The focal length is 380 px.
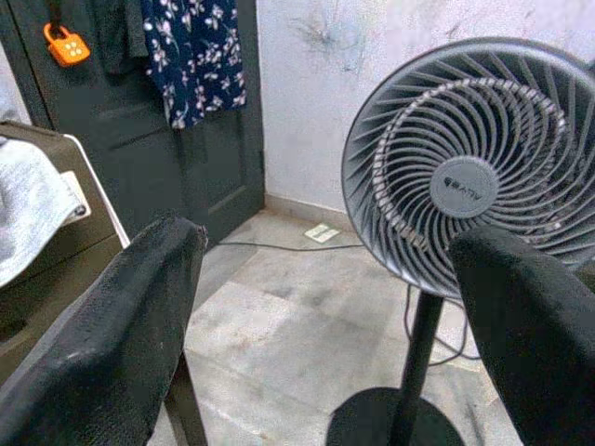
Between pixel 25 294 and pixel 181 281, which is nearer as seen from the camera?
pixel 181 281

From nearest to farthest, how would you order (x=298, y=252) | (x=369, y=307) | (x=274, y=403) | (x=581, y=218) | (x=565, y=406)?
(x=565, y=406), (x=581, y=218), (x=274, y=403), (x=369, y=307), (x=298, y=252)

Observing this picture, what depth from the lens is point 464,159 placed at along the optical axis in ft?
1.177

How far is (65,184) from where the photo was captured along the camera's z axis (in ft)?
1.152

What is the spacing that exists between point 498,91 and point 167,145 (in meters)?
0.941

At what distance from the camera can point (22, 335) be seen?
1.122 feet

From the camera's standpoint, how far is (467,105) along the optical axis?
34.7cm

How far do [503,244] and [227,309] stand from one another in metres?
1.115

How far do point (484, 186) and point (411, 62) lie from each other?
139 millimetres

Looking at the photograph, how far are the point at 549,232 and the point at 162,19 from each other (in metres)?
0.898

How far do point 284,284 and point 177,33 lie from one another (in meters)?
0.784

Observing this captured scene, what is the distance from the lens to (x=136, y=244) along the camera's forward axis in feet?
0.248

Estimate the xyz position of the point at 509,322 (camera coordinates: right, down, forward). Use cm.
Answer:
(4.4, 2.1, 7.5)

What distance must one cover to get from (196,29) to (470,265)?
1141 mm

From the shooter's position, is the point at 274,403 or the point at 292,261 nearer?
the point at 274,403

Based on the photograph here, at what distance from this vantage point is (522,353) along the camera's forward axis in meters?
0.071

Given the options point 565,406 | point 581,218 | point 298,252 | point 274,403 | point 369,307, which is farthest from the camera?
point 298,252

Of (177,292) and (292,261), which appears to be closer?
(177,292)

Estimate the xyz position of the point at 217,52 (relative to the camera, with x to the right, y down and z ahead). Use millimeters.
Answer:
(-223, -488, 1081)

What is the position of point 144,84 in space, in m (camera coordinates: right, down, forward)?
(-0.390, -0.356, 0.972)

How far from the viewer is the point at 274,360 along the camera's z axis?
98.1 cm

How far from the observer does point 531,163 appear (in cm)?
33.9

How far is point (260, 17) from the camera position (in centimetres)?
129.1
